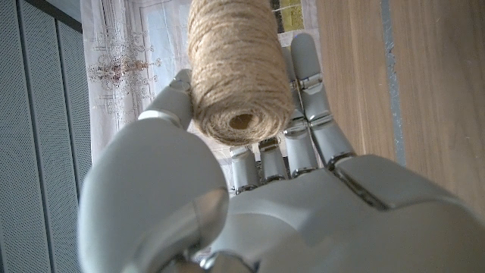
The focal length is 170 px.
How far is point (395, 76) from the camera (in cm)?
29.4
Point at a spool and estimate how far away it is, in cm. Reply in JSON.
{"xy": [239, 72], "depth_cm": 8.2}
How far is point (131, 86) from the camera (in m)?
0.592
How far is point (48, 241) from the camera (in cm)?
96.9
